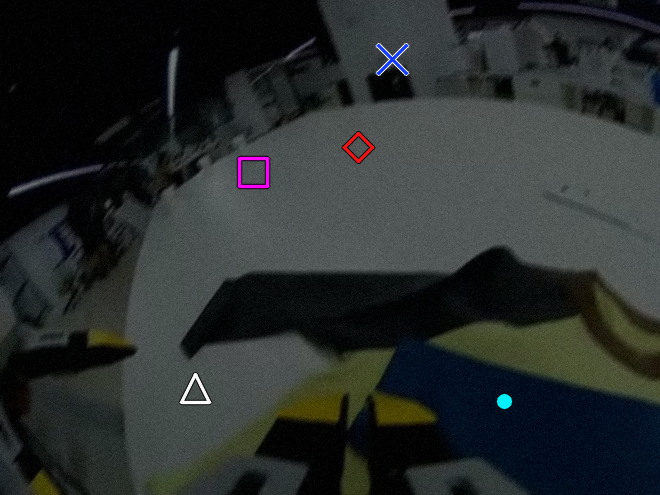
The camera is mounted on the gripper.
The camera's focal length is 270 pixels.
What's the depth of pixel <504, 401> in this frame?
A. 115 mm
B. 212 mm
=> A. 115 mm
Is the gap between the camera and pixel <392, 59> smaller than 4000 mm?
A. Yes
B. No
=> A. Yes
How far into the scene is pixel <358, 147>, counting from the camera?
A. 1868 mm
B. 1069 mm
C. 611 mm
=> C. 611 mm
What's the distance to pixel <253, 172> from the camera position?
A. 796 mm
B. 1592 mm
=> A. 796 mm
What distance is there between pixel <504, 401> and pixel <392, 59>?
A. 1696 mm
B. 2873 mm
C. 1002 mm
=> B. 2873 mm
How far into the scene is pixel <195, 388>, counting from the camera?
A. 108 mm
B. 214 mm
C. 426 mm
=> B. 214 mm
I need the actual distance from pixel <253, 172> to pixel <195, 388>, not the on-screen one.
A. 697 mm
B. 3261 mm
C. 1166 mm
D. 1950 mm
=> A. 697 mm
